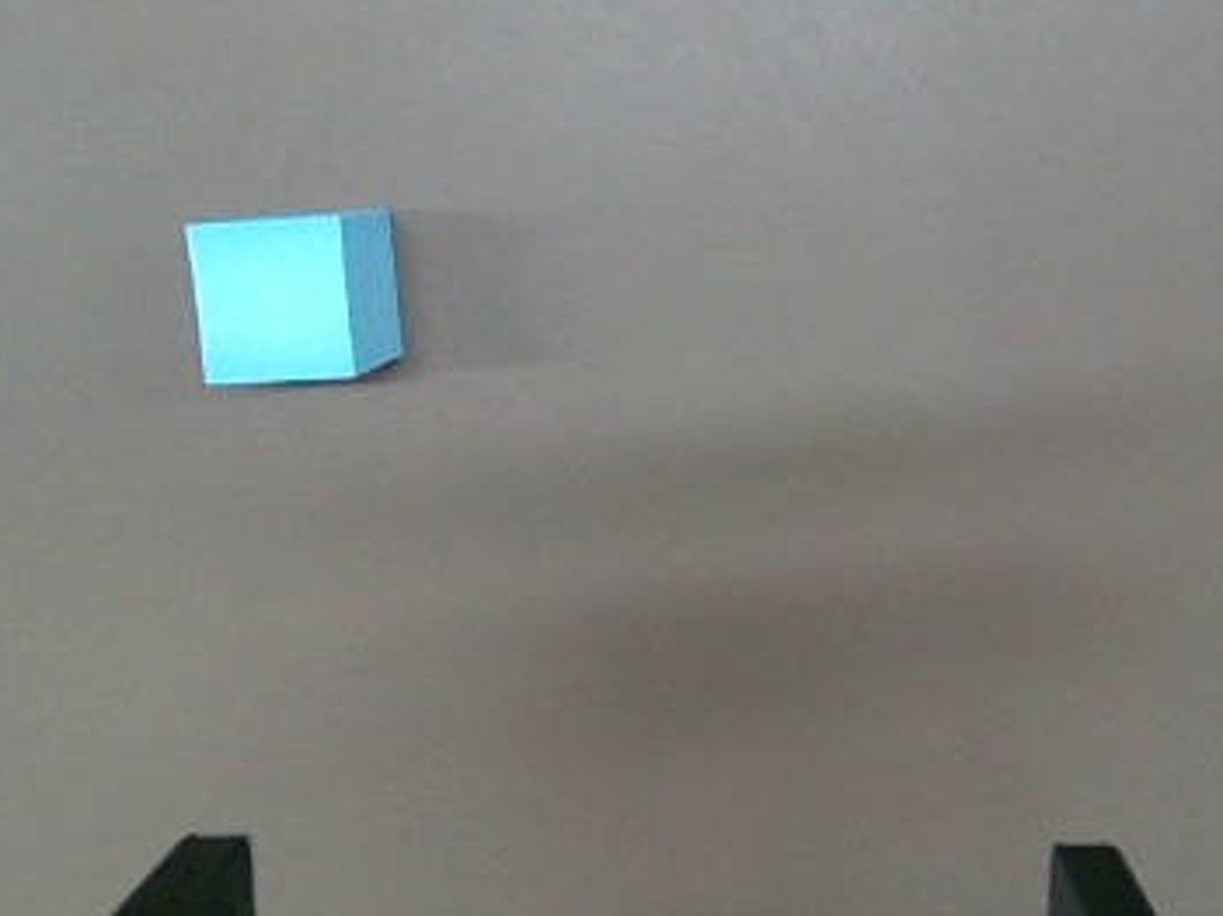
[request] Determine whether the blue block is narrower than 4 inches.
[reply] Yes.
[request] Estimate how far from the lens the blue block is. Roughly is fine.
[reply] Around 20 inches.
